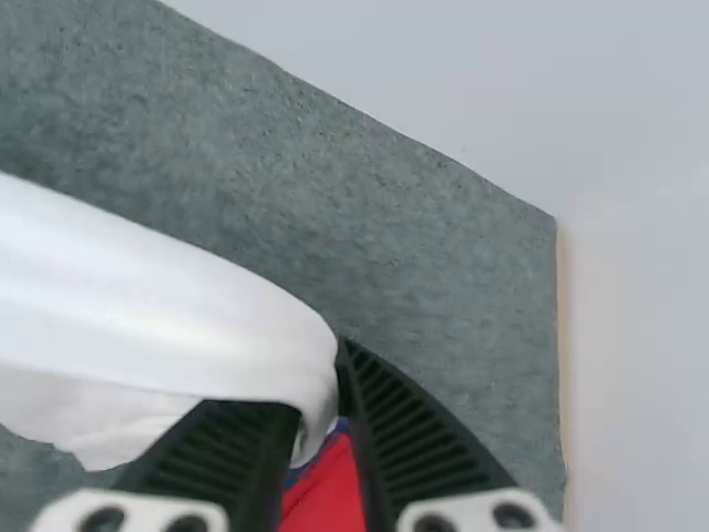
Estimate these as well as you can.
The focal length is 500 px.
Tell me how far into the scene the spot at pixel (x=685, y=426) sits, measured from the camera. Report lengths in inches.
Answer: Around 16.8 in.
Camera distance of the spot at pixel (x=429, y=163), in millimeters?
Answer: Approximately 539 mm.
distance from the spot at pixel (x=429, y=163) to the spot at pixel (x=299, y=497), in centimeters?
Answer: About 35.3 cm, straight-line.
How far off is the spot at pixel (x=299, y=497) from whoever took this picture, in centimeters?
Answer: Somewhere near 33.2 cm.
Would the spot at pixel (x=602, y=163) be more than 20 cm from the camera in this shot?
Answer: Yes
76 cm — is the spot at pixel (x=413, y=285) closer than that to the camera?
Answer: Yes
